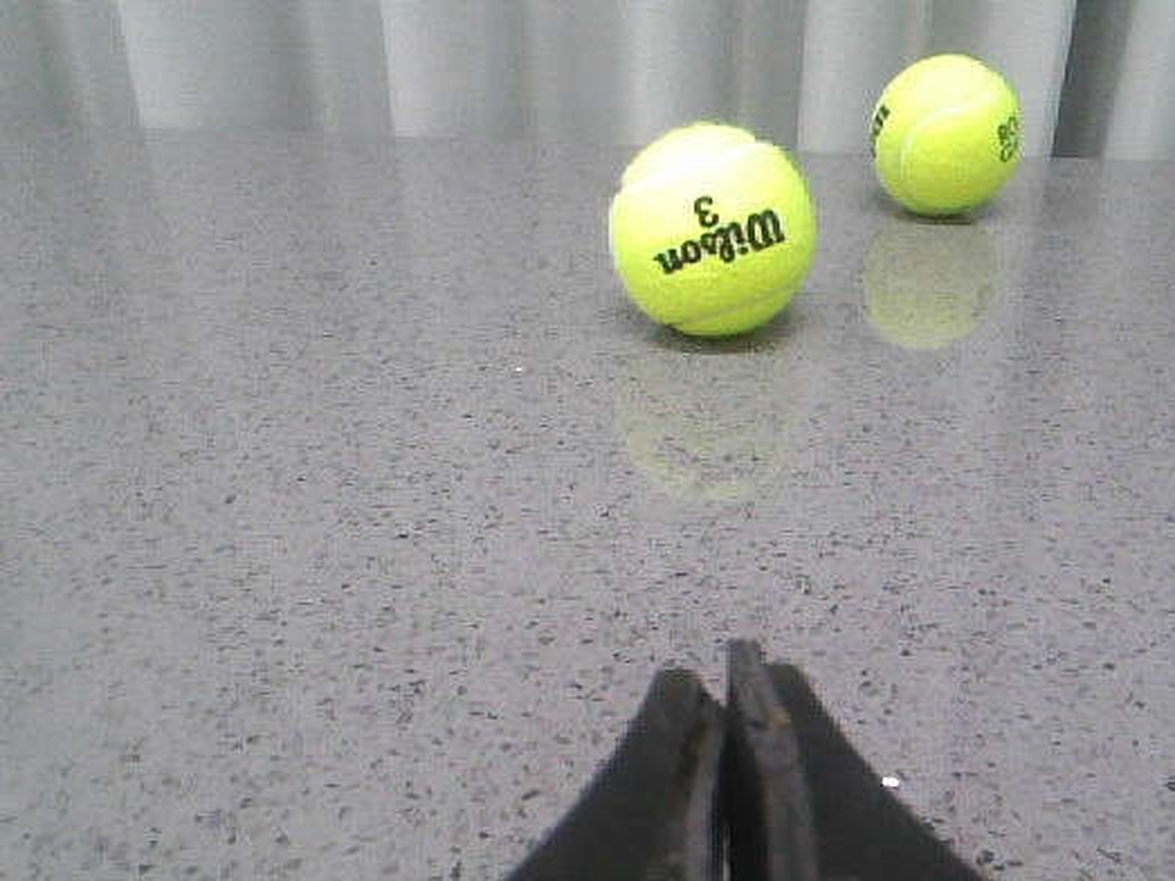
the Wilson ball at x=713, y=225 - width = 68 mm
the Wilson ball at x=713, y=225 z-depth = 343 mm
